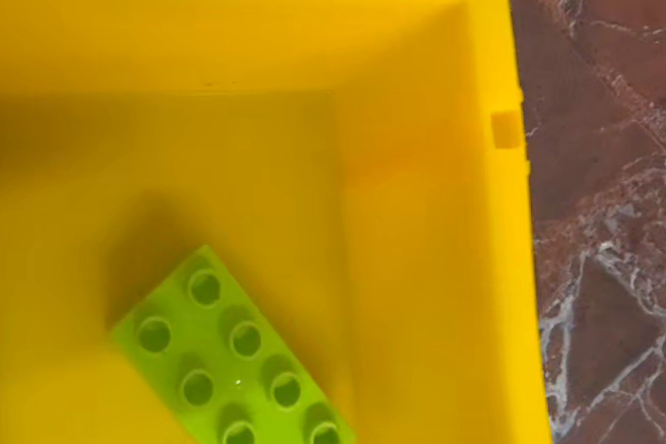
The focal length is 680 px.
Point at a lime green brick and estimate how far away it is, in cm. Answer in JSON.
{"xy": [215, 362], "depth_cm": 16.6}
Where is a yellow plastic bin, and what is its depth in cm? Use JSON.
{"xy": [101, 99], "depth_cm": 18.3}
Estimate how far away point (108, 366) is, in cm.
17.8
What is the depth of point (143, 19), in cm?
12.9
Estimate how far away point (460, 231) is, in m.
0.142
